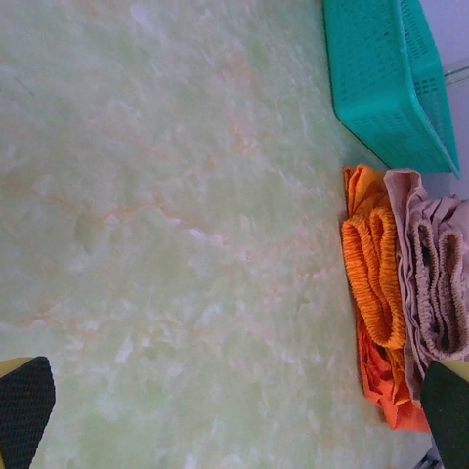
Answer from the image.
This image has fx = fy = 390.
L/R offset to the orange shorts at (373, 269):
Right 16.2 centimeters.
the orange shorts at (373, 269) distance along gripper axis:
31.2 centimeters.
